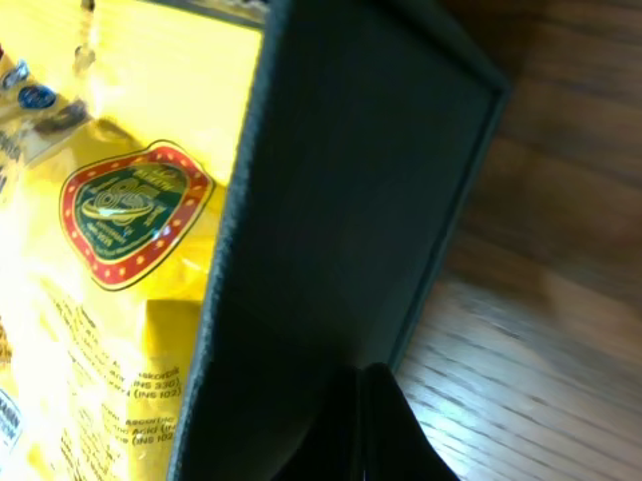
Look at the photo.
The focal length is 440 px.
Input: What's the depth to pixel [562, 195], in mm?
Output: 96
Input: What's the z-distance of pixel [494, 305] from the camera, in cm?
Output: 10.9
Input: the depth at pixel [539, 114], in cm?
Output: 9.7
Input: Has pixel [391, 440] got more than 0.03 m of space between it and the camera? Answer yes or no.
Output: yes
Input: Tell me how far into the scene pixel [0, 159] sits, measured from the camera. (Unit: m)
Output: 0.133
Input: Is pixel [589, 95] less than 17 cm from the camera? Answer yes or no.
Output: yes
